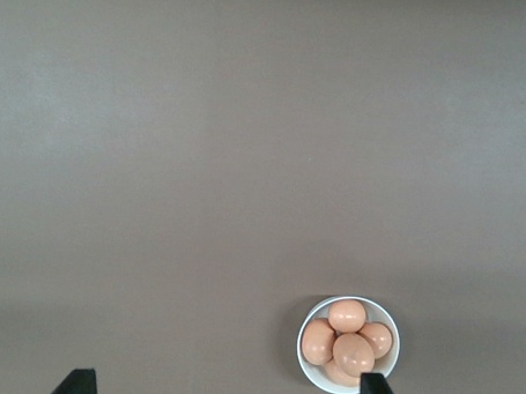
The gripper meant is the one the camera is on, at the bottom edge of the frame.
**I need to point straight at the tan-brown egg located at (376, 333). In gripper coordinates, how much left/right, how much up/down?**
Shift 14.6 cm to the right and 11.2 cm down.

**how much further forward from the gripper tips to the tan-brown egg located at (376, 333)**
It's 33.9 cm.

